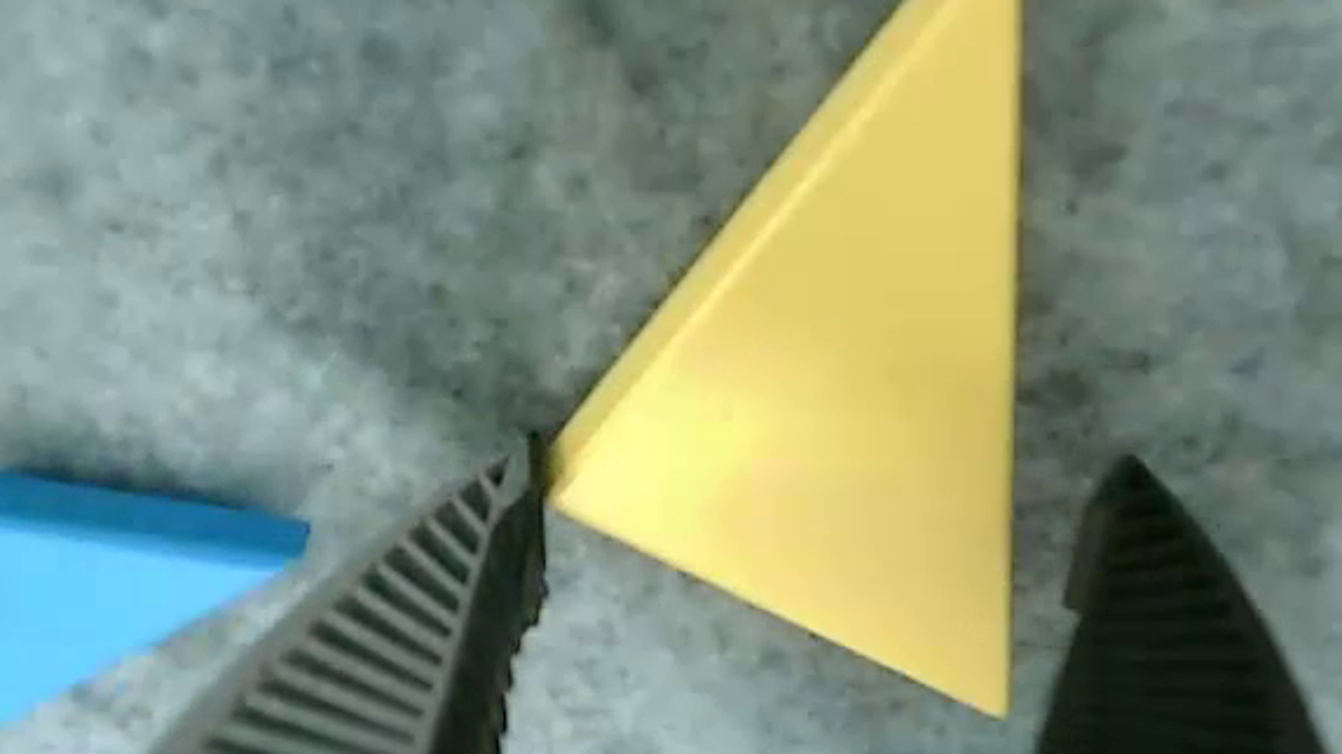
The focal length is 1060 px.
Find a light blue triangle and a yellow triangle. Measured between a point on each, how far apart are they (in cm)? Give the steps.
Light blue triangle: at (85, 570), depth ~ 10.2 cm
Yellow triangle: at (846, 394), depth ~ 10.2 cm
Difference in the image plane ~ 7.5 cm
Depth difference = 10.2 - 10.2 = 0.0 cm
Straight-line distance = sqrt(difference in the image plane**2 + depth difference**2) = sqrt(7.5**2 + 0.0**2) = 7.5 cm
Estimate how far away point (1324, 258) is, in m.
0.105
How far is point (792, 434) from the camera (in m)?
0.104
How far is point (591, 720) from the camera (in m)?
0.136
